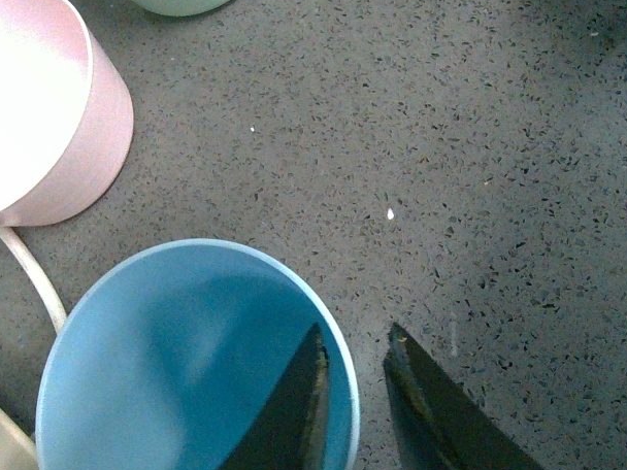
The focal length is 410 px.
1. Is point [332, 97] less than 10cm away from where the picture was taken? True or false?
false
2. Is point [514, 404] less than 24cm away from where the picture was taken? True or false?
true
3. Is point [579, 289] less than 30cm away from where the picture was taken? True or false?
true
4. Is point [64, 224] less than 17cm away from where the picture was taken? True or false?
false
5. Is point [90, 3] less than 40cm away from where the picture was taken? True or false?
true
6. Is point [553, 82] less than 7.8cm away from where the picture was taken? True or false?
false
